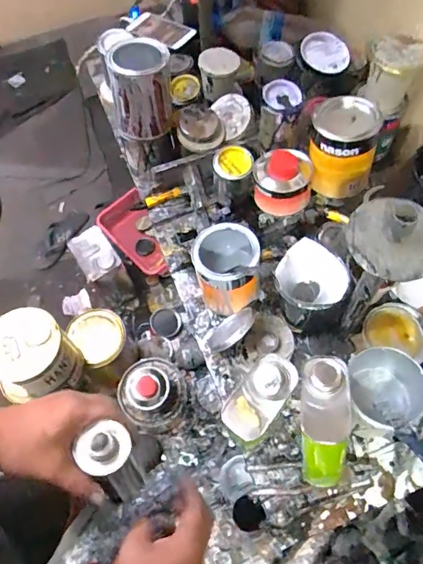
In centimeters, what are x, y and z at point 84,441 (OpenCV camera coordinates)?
(-12.7, 16.0, 44.7)

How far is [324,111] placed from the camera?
2.474 ft

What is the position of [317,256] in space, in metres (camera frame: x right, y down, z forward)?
(0.182, -0.044, 0.769)

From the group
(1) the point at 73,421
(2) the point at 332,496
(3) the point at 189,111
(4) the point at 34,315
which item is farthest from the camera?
(4) the point at 34,315

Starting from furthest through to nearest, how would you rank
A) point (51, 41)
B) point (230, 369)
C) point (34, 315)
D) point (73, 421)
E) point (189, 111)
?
point (51, 41) > point (34, 315) > point (189, 111) > point (230, 369) > point (73, 421)

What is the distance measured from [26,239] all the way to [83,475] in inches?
54.32

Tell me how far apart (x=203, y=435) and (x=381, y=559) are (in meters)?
0.569

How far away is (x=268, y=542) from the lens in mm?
1090

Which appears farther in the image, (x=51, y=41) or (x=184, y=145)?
(x=51, y=41)

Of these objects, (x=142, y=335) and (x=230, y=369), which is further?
(x=142, y=335)

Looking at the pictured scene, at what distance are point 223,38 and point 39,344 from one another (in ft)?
2.597

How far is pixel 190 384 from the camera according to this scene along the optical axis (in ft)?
4.450

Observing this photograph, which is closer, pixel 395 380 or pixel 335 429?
pixel 335 429

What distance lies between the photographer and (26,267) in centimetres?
159.2

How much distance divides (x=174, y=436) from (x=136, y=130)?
868 millimetres

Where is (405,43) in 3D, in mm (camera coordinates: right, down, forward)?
(339, -418, 784)

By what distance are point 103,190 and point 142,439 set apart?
3.079 ft

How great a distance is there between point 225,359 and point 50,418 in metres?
0.385

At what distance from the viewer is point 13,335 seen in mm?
977

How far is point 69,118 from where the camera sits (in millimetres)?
2085

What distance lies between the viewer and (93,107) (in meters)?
1.999

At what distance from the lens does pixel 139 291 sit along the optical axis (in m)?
1.530

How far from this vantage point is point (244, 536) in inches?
44.51
